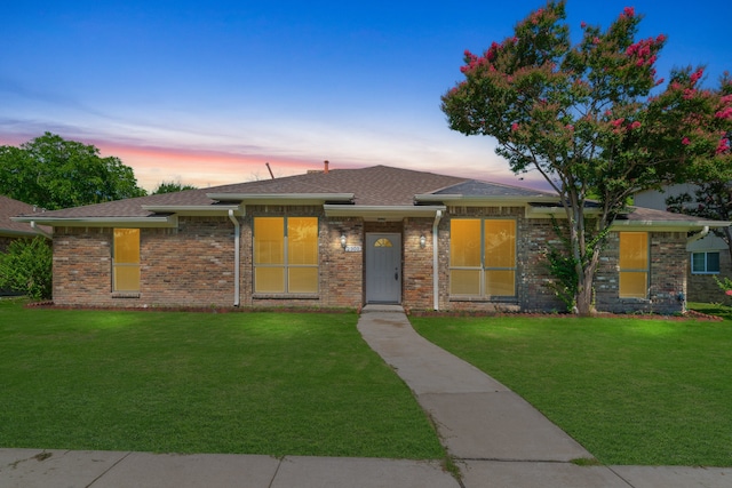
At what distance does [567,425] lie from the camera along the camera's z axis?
463 centimetres

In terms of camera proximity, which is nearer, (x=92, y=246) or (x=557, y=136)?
(x=557, y=136)

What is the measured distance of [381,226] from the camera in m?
14.3

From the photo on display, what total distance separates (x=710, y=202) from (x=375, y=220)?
12.4 m

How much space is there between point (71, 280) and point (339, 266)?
8476 mm

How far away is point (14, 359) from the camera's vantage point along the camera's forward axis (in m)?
7.33

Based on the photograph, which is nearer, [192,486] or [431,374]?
[192,486]

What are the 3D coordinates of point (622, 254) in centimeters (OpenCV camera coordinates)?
(770, 31, 1369)

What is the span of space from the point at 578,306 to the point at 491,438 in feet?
32.1

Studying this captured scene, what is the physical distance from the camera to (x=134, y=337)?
9234 mm

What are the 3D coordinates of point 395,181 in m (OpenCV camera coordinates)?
(1.06, -2.28, 16.55)

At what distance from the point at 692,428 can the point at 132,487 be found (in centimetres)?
516

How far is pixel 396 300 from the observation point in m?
14.3

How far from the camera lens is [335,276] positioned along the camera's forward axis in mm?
13406

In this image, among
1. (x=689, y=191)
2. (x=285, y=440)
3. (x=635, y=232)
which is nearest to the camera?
(x=285, y=440)

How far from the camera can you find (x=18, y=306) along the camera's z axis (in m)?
14.3

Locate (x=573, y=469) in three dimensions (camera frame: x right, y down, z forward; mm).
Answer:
(1705, 1851, 3750)

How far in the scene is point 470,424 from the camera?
4.70 metres

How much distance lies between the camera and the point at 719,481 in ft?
11.6

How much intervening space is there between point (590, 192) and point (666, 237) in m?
2.93

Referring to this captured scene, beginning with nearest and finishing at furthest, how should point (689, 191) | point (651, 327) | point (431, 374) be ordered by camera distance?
point (431, 374)
point (651, 327)
point (689, 191)

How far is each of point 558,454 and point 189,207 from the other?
1174cm

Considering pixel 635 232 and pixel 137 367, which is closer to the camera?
pixel 137 367
